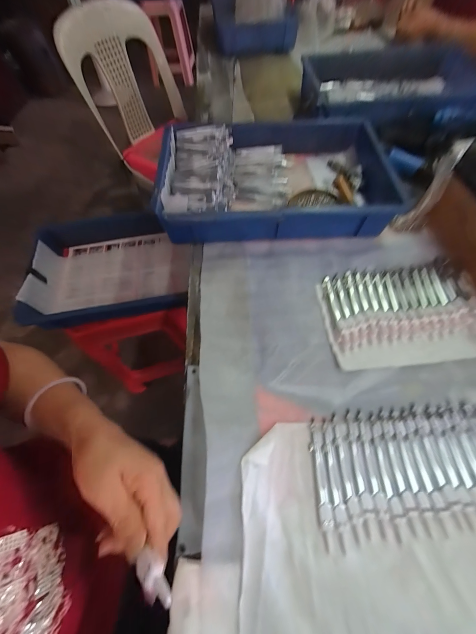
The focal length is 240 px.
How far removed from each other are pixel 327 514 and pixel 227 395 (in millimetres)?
170

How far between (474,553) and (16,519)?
0.44 metres

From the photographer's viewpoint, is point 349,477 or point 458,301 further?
point 458,301

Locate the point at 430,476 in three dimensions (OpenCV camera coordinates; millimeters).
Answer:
(228, 189, 284)

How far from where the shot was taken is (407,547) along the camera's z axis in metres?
0.26

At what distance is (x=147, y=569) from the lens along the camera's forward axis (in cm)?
17.8

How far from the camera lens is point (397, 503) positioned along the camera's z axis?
0.27m

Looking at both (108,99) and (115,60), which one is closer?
(115,60)

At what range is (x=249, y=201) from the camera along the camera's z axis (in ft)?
1.62

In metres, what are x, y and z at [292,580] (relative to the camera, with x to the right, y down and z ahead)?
(0.055, 0.265, 0.240)

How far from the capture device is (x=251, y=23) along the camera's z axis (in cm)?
87.5

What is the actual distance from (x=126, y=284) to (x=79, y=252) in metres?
0.20

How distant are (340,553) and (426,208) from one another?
0.54 metres

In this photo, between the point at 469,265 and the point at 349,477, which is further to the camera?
the point at 469,265

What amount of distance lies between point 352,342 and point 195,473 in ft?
0.89

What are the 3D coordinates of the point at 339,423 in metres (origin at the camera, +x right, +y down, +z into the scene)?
(0.132, 0.138, 0.312)

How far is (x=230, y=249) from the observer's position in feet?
1.45

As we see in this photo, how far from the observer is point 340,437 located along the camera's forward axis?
30.4cm

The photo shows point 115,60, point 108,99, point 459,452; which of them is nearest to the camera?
point 459,452

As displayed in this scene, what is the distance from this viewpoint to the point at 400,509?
266 millimetres

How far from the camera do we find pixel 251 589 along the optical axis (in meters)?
0.24

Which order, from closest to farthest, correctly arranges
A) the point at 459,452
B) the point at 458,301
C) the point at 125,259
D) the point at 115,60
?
the point at 459,452
the point at 458,301
the point at 125,259
the point at 115,60

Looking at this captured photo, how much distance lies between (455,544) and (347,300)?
0.31 meters
